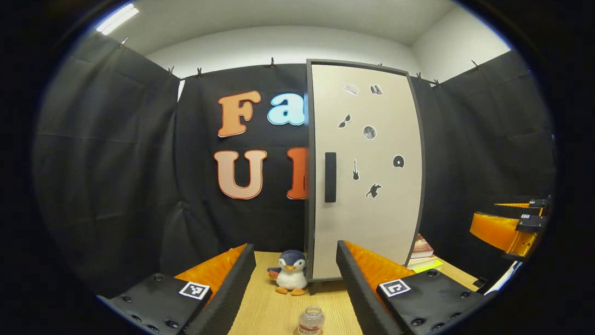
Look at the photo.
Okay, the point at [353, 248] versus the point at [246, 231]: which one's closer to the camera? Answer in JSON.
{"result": "point at [353, 248]"}

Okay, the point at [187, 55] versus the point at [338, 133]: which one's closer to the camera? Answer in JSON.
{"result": "point at [338, 133]"}

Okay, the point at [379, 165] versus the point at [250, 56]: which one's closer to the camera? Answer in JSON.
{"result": "point at [379, 165]"}

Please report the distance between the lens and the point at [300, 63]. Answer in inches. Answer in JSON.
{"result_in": 43.4}

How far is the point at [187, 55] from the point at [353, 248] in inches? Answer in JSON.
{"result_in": 74.1}

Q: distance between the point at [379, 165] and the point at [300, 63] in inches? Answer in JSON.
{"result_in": 43.6}

